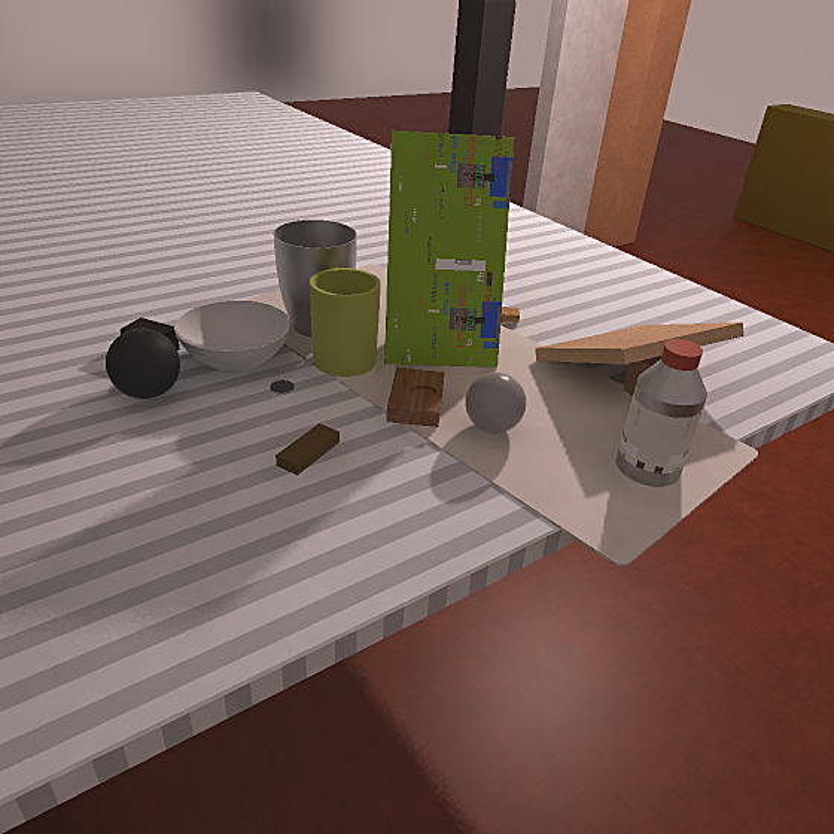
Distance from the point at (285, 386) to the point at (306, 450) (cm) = 12 centimeters
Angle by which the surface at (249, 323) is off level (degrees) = 51°
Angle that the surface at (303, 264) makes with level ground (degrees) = 88°
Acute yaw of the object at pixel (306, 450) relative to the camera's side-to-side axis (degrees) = 59°
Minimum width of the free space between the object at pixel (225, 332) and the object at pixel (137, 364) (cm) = 1 centimeter
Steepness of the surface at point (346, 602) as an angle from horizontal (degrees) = 0°
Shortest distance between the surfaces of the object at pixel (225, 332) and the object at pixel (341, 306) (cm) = 2 centimeters
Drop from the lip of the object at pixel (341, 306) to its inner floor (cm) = 9 centimeters
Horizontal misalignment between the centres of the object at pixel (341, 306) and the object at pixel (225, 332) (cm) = 11 centimeters
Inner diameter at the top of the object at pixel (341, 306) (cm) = 6 centimeters
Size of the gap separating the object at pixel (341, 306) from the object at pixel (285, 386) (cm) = 4 centimeters
